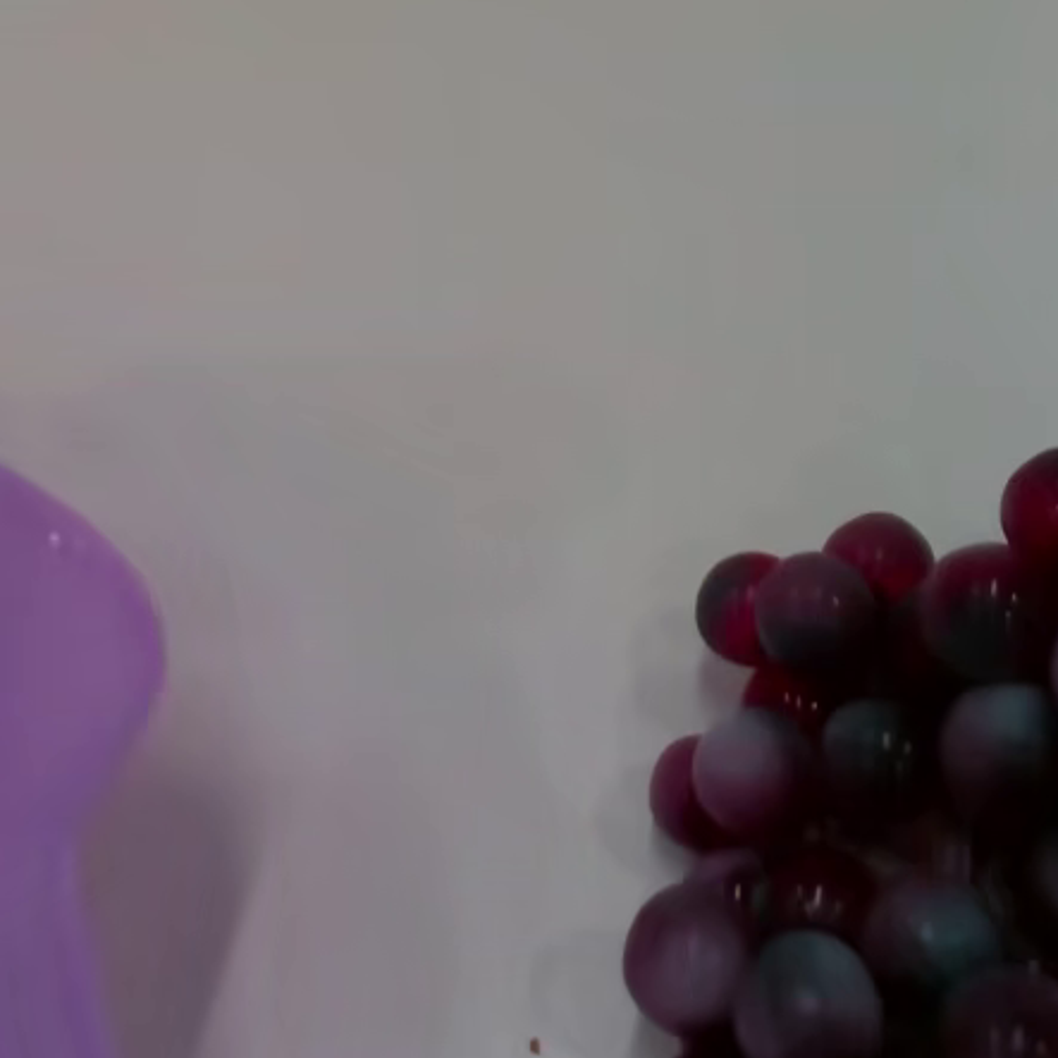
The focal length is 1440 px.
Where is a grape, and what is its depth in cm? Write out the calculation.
Pixel: (810, 1009)
Edge pixels: (736, 1003), (880, 1003)
Size in pixels = 880 - 736 = 144 px
Actual size ≈ 1.8 cm
Depth = focal length × actual size / size in pixels = 1440 × 1.8 / 144 = 18.0 cm
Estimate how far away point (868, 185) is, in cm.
33.8
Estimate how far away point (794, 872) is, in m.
0.20
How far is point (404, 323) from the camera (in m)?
0.31
